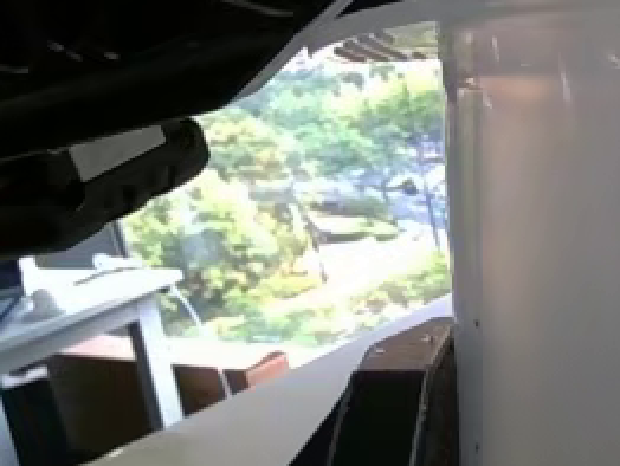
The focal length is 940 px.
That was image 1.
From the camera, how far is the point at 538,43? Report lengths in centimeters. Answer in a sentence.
The camera is separated from the point at 538,43 by 7.4cm.
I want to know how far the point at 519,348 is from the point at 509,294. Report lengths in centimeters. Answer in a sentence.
Going straight from the point at 519,348 to the point at 509,294 covers 0.5cm.
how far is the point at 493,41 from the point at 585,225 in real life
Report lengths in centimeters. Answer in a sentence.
The point at 585,225 and the point at 493,41 sit about 1.7cm from each other.
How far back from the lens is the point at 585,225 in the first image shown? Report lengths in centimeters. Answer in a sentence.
From the lens, the point at 585,225 in the first image shown is about 7.5cm away.
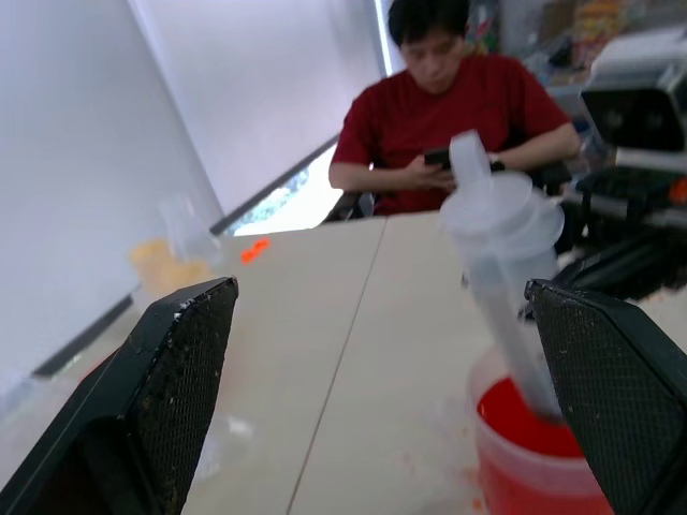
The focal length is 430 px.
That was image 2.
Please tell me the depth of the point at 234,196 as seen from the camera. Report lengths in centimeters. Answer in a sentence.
From the viewpoint of this photo, the point at 234,196 is 106.9cm away.
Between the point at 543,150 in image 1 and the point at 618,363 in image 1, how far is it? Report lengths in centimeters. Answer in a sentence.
The Euclidean distance from the point at 618,363 in image 1 to the point at 543,150 in image 1 measures 1.9cm.
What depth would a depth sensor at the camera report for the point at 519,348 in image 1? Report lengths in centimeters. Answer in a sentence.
Measured from the camera, the point at 519,348 in image 1 is 7.9cm away.
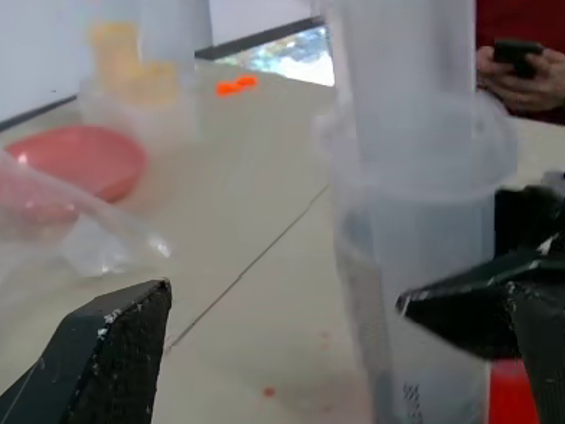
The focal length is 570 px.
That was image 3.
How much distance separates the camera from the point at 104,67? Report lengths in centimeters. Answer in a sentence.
As far as I can tell, the point at 104,67 is 58.4cm from the camera.
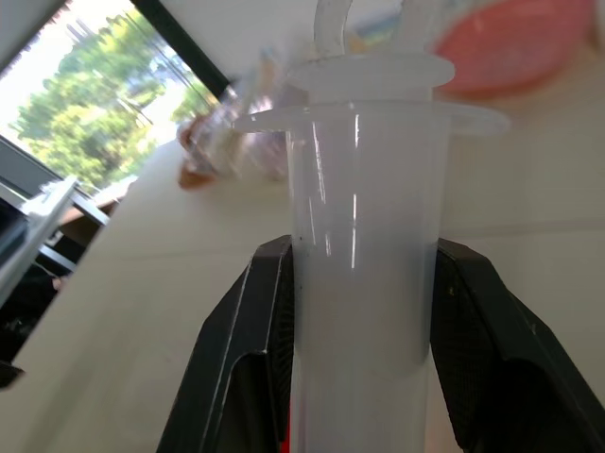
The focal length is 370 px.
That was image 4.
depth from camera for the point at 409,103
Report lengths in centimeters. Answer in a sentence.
Along the camera's viewing axis, the point at 409,103 is 7.3cm out.
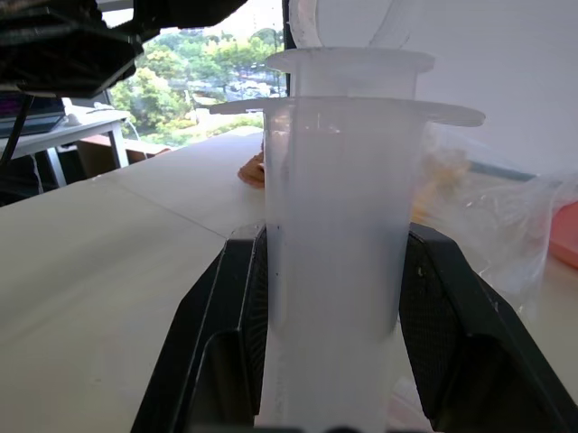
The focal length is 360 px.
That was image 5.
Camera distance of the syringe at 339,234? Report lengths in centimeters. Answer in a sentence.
The syringe at 339,234 is at a depth of 8.0cm.
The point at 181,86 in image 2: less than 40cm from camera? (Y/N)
N
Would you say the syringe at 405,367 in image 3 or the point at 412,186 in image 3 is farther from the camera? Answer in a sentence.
Of the syringe at 405,367 in image 3 and the point at 412,186 in image 3, the more remote from the camera is the syringe at 405,367 in image 3.
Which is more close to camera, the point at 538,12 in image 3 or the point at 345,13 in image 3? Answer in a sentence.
From the camera's viewpoint, the closer of the point at 538,12 in image 3 and the point at 345,13 in image 3 is the point at 345,13 in image 3.
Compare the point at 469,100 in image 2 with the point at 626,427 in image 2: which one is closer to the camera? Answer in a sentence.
Out of the point at 469,100 in image 2 and the point at 626,427 in image 2, closest to the camera is the point at 626,427 in image 2.
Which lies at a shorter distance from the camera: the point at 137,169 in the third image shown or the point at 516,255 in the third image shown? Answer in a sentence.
Depth-wise, of the point at 137,169 in the third image shown and the point at 516,255 in the third image shown, the nearer is the point at 516,255 in the third image shown.
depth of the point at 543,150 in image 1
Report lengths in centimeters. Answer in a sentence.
Seen from the camera, the point at 543,150 in image 1 lies at a depth of 7.6cm.
